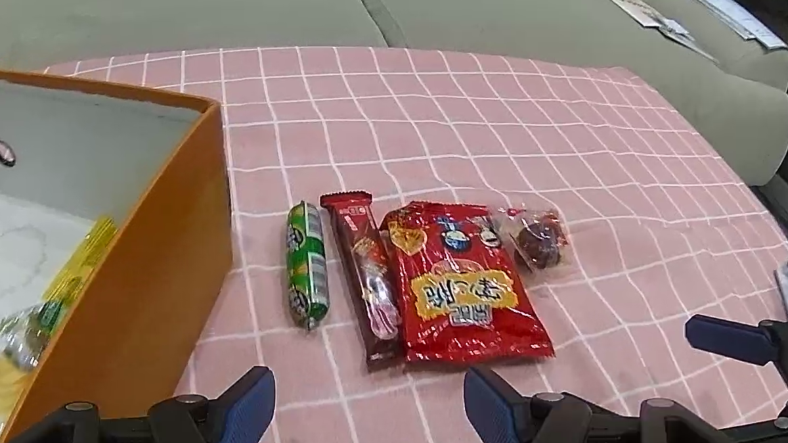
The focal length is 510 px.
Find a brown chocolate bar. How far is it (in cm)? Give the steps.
Position in the image: (371, 287)
Opposite edges: (347, 281), (389, 268)
Span in the image = sqrt((389 - 347)^2 + (281 - 268)^2) = 44 px
True span ≈ 2.6 cm
Depth = focal length * true span / span in the image = 510 * 2.6 / 44 = 30.1 cm
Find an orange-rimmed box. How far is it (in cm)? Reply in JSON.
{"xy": [7, 241], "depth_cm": 28.2}
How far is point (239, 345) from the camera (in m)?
0.27
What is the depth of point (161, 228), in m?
0.19
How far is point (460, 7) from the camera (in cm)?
63.4
